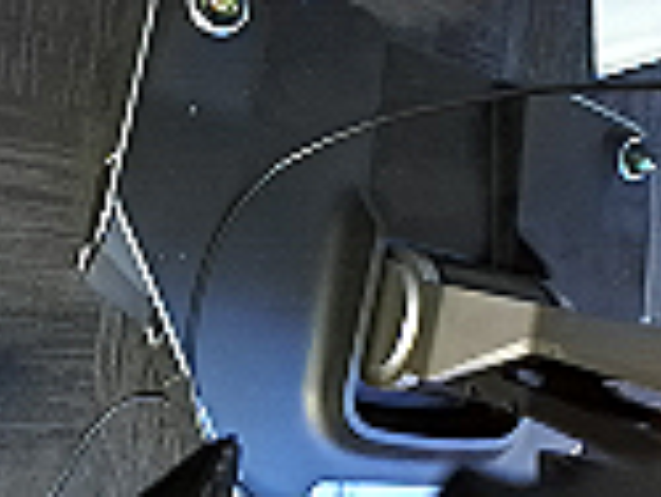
Question: How much distance separates the camera from the point at (235, 155)? In inches, please.
Answer: 16.6 inches

Question: How much distance separates the camera from the point at (29, 388)? In inches, please.
Answer: 24.2 inches

Question: How much distance separates the camera from the point at (198, 87)? In inches, please.
Answer: 16.3 inches

Question: How much distance separates the camera from the point at (515, 335)? In inches, please.
Answer: 12.4 inches

Question: How much distance separates the camera from the point at (547, 245)? In inches, please.
Answer: 22.7 inches

Question: How much distance separates the camera from the point at (510, 319)? In inches, please.
Answer: 12.6 inches

Question: what depth is the point at (494, 420) at
In inches, please.
Answer: 20.2 inches

